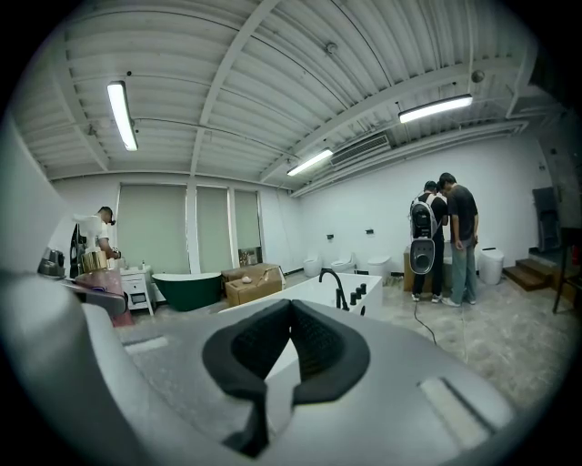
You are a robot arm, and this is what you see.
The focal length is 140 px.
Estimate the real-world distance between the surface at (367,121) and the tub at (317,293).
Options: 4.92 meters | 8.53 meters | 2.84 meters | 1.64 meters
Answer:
2.84 meters
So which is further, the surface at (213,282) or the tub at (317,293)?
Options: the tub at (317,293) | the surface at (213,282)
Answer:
the surface at (213,282)
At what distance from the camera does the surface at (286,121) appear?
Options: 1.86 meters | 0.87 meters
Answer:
1.86 meters
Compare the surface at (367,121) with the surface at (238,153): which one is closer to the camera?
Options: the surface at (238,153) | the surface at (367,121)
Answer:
the surface at (367,121)
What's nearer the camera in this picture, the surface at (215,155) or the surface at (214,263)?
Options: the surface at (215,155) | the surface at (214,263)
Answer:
the surface at (215,155)
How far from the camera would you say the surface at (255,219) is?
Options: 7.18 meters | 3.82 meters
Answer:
3.82 meters
